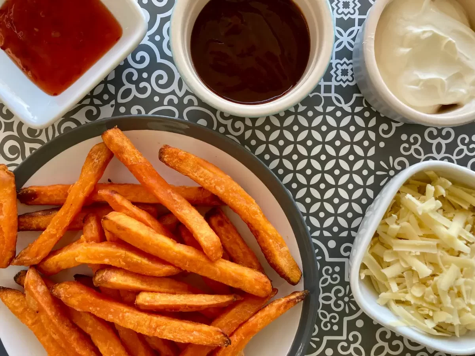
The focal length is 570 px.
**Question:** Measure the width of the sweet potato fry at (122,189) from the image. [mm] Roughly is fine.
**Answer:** 10

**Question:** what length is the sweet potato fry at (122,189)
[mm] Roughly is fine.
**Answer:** 108

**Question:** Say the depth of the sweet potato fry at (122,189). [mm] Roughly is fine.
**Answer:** 300

